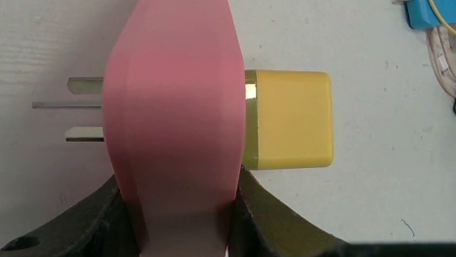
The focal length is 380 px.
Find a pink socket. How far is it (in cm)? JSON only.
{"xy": [178, 106], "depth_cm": 7.8}
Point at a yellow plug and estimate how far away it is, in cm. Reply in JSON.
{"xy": [288, 118], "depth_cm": 15.2}
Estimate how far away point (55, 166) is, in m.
0.163
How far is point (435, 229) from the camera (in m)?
0.331
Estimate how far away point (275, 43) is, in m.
0.242
